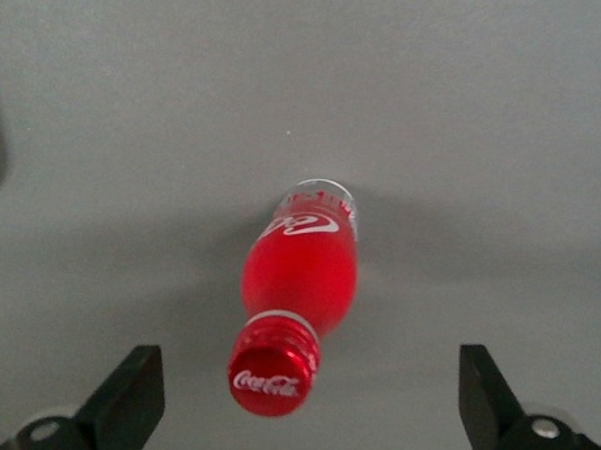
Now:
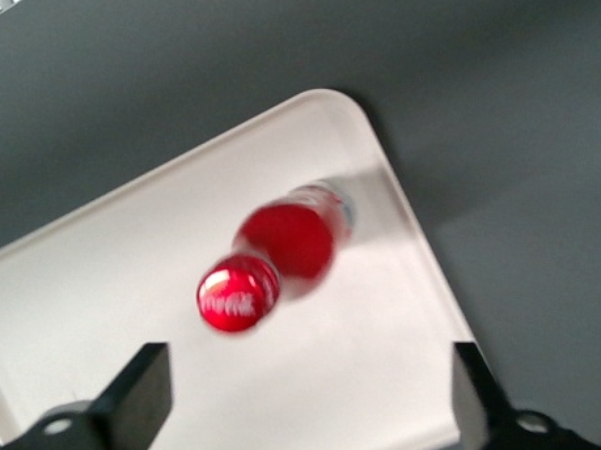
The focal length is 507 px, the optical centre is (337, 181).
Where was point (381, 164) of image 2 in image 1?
out of view
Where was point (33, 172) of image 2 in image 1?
out of view
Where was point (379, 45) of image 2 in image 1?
out of view
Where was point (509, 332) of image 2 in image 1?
[13, 112]
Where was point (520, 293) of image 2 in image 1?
[33, 71]
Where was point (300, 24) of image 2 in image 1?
out of view
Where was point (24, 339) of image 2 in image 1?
out of view
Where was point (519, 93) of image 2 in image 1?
out of view
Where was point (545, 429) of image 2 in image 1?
on the gripper
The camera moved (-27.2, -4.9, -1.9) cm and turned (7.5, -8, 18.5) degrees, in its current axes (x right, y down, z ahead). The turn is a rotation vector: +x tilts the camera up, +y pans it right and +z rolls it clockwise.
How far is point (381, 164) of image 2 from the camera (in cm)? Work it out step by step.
Same point in image 1: out of view, so can't triangulate
Depth ≈ 34.8 cm
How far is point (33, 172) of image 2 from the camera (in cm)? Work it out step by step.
Same point in image 1: out of view, so can't triangulate
Depth ≈ 37.8 cm
